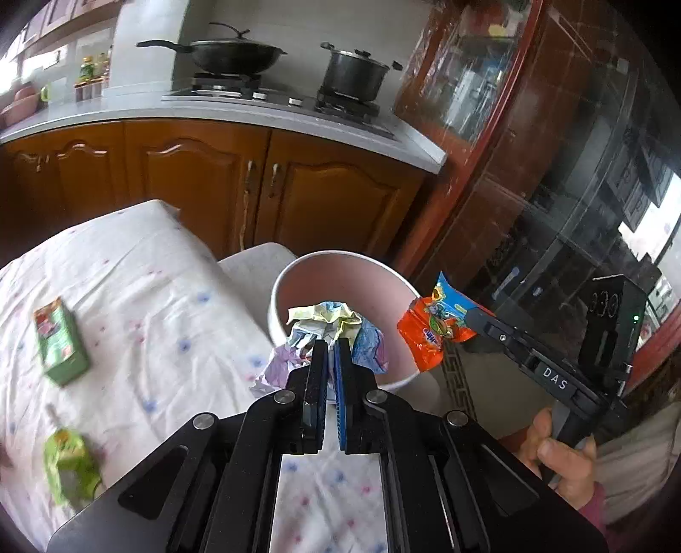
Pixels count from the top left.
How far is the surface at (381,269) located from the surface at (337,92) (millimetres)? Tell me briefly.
The estimated distance from the surface at (337,92) to the surface at (381,269) is 706 millimetres.

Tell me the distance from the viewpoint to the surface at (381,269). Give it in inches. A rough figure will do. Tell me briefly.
From the lens, the surface at (381,269) is about 15 inches away.

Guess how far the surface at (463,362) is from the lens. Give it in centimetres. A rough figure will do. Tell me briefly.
From where the picture was taken, the surface at (463,362) is about 120 centimetres away.

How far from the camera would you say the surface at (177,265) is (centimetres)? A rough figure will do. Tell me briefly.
The range from the camera to the surface at (177,265) is 29 centimetres.

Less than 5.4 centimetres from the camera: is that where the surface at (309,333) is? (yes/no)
No

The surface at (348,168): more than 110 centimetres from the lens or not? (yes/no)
No

